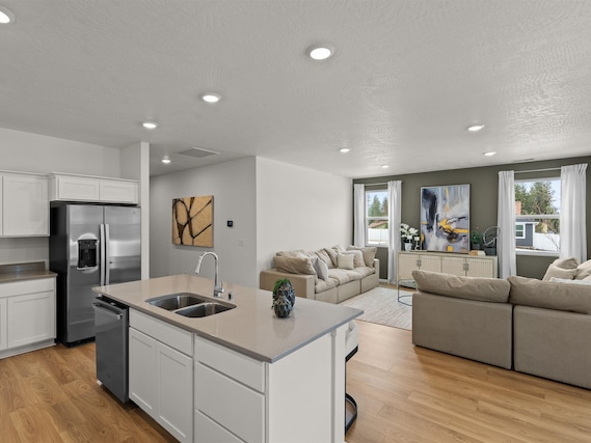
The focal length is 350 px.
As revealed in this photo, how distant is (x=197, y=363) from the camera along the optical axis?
6.83ft

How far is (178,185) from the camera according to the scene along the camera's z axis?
6.72m

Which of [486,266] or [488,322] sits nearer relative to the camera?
[488,322]

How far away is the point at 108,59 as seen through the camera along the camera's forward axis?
7.69 feet

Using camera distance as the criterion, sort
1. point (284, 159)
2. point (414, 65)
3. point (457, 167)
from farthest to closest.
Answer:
1. point (457, 167)
2. point (284, 159)
3. point (414, 65)

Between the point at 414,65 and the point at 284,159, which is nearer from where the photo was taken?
the point at 414,65

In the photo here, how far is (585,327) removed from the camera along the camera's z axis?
121 inches

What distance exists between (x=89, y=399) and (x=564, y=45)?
4.29 meters

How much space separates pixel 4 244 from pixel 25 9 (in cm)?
302

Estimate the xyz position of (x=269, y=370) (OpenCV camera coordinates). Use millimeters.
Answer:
(-134, 759, 1762)

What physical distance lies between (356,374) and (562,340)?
71.4 inches

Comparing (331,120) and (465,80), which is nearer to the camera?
(465,80)

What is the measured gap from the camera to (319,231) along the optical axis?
699 centimetres

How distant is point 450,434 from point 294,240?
13.5 ft

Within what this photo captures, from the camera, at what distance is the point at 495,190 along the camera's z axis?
6.49 meters

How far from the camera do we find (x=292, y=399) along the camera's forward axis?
1.91 metres

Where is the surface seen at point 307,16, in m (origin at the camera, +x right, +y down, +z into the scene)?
(0.07, -1.15, 1.95)

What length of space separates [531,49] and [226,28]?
195cm

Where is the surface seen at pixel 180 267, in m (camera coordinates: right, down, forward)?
(-2.21, 0.87, 6.55)

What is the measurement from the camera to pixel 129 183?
173 inches

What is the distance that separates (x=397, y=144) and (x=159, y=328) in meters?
3.76

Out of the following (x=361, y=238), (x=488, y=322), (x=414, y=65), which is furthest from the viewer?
(x=361, y=238)

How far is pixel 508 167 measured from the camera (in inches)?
250
